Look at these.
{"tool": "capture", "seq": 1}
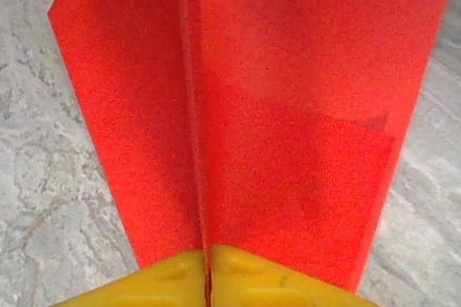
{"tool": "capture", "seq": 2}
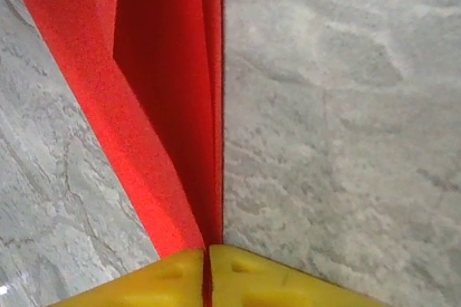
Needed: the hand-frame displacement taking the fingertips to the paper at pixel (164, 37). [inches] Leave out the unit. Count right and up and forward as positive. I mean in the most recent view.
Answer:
(-0.4, 1.8, 0.7)
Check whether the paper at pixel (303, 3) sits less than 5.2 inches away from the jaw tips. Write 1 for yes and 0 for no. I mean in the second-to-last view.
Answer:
1
